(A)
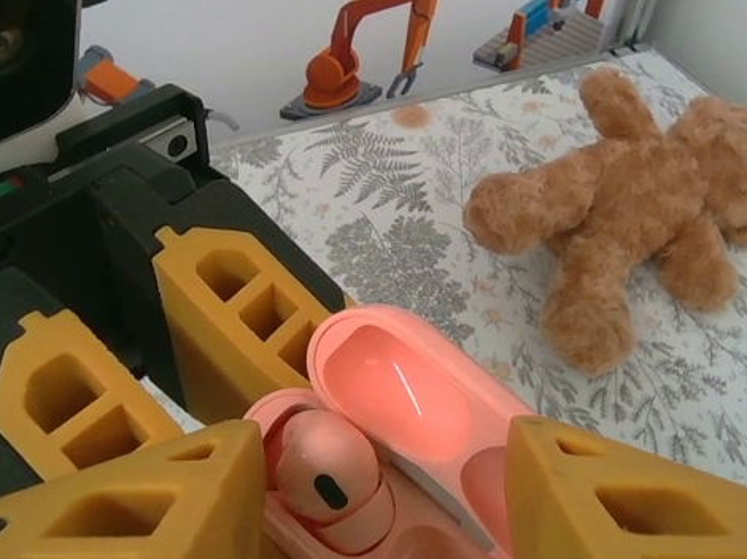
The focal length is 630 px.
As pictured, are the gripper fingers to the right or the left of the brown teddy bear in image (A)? left
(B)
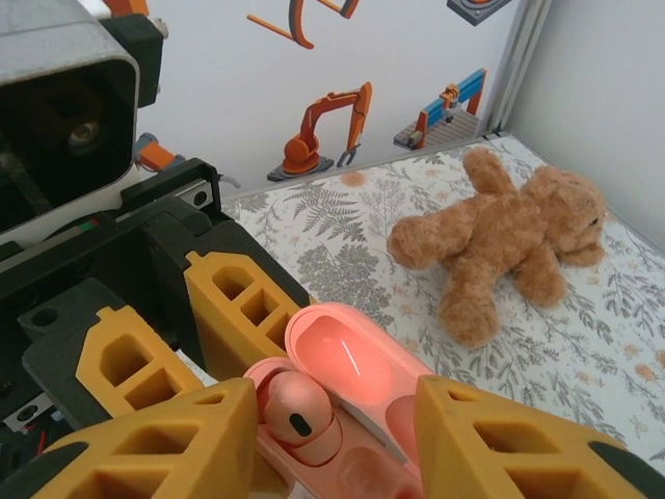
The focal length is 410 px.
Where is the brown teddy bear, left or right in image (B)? right
